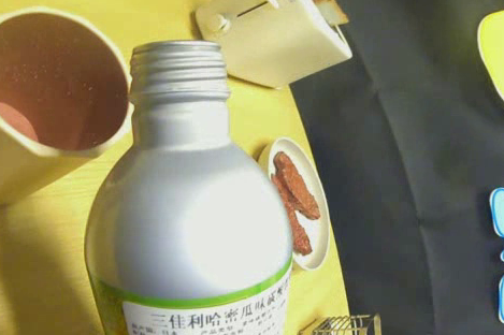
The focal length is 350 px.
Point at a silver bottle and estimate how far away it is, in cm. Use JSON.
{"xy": [189, 239], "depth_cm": 8.1}
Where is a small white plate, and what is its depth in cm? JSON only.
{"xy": [308, 261], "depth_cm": 46.0}
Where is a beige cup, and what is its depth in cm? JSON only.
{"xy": [32, 119], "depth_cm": 22.8}
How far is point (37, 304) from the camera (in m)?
0.216
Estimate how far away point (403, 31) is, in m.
0.568
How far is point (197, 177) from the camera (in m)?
0.085
